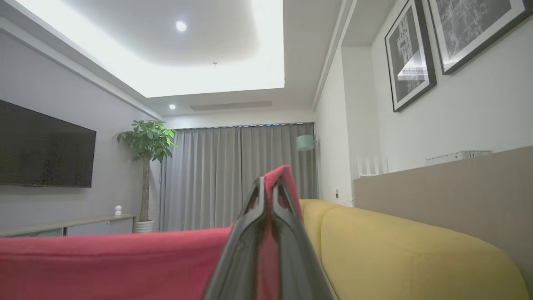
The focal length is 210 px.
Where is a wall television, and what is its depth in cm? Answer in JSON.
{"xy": [41, 146], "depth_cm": 188.1}
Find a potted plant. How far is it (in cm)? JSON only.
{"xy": [146, 141], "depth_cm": 304.1}
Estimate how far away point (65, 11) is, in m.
1.782
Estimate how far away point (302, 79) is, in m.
2.858
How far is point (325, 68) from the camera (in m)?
2.451
